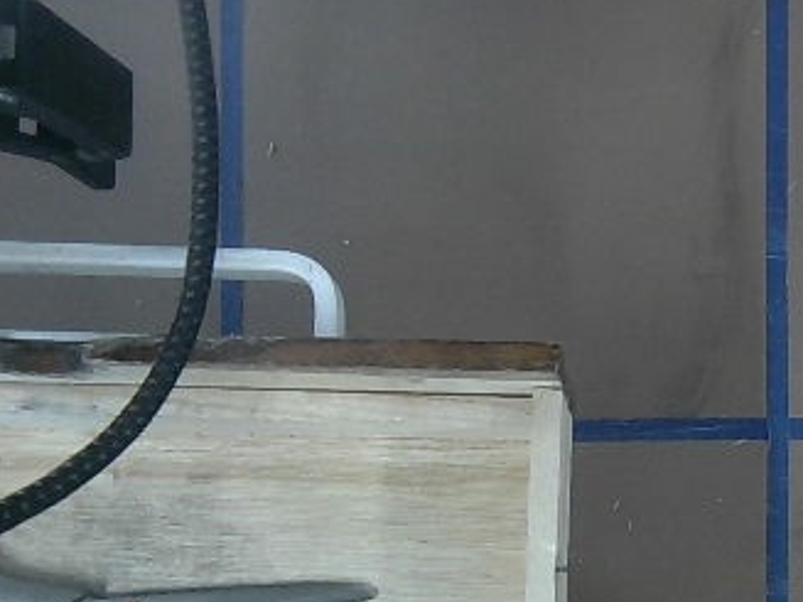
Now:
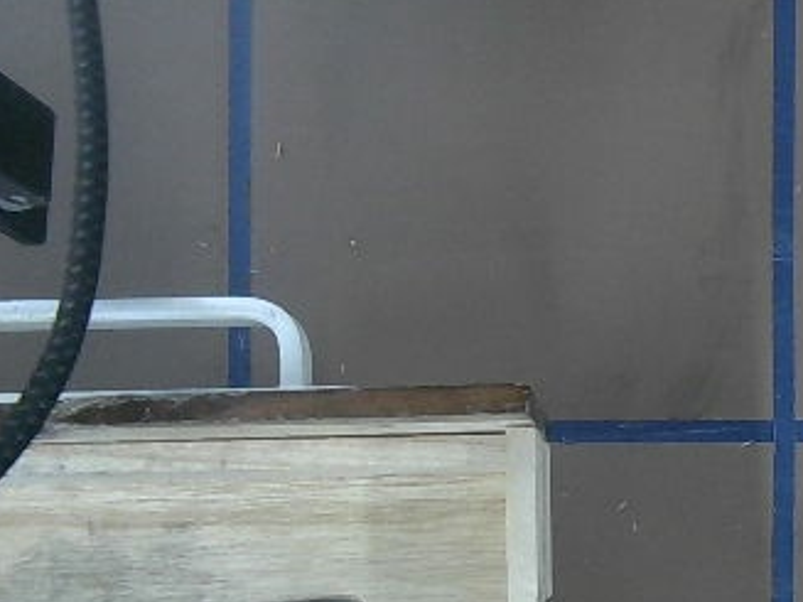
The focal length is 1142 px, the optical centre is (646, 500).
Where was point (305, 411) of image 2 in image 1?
[340, 360]
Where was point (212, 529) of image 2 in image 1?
[235, 482]
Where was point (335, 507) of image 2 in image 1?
[357, 466]
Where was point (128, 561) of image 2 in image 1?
[151, 509]
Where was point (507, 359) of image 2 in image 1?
[530, 341]
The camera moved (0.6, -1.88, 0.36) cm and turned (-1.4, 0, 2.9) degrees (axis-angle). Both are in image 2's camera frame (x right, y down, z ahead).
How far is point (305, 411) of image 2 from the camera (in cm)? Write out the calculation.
Match in image 1: (340, 360)
Lens distortion: small
With the camera's turn undone = (340, 360) rotated by (1.4, 0, -2.9) degrees = (332, 347)
Disparity in y = 347 - 411 = -64 px
Pixels from centre = 347 - 500 = -153 px
Depth = (focal length * move down - pixels from centre * move ahead) / disparity = (1142 * (-1.88) - (-153) * 0.36) / (-64) = (-2146.96 - (-55.08)) / (-64) = -2091.88 / (-64) = 32.7 cm
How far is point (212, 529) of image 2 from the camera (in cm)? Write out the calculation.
Match in image 1: (235, 482)
Lens distortion: small
With the camera's turn undone = (235, 482) rotated by (1.4, 0, -2.9) degrees = (234, 475)
Disparity in y = 475 - 529 = -54 px
Pixels from centre = 475 - 500 = -25 px
Depth = (focal length * move down - pixels from centre * move ahead) / disparity = (1142 * (-1.88) - (-25) * 0.36) / (-54) = (-2146.96 - (-9)) / (-54) = -2137.96 / (-54) = 39.6 cm
